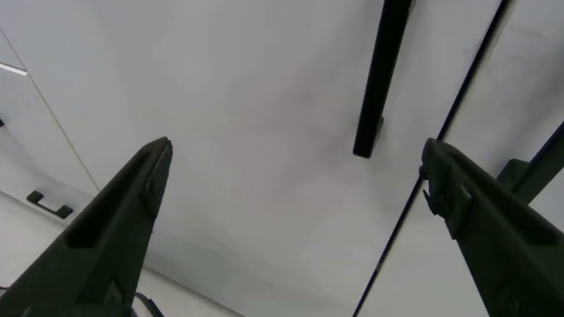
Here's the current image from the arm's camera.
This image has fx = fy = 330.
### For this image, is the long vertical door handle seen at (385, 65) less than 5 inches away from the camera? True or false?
false

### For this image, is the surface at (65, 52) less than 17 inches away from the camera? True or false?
true

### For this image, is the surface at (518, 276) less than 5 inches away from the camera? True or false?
true

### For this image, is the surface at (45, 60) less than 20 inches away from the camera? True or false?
true

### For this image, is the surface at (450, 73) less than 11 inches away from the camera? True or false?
true

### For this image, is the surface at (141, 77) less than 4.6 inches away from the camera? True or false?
false

